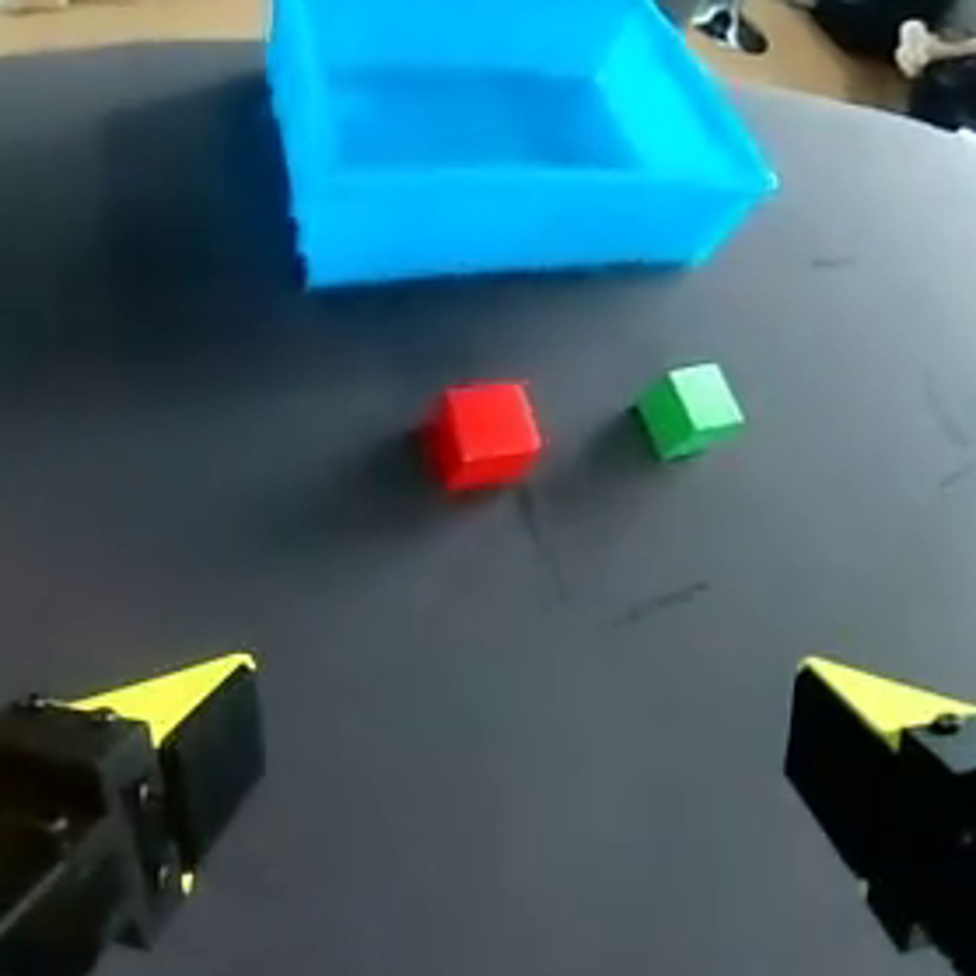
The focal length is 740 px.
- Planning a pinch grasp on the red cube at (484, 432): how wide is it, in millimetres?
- 43 mm.
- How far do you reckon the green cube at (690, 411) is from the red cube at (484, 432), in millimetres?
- 92 mm.
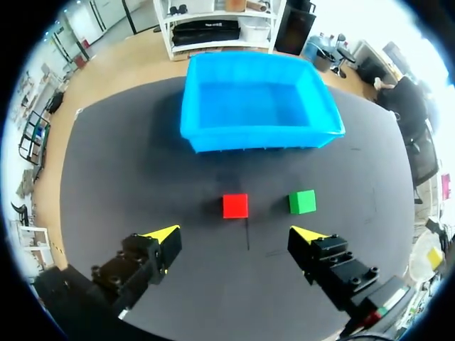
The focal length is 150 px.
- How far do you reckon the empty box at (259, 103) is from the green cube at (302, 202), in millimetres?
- 184 mm.
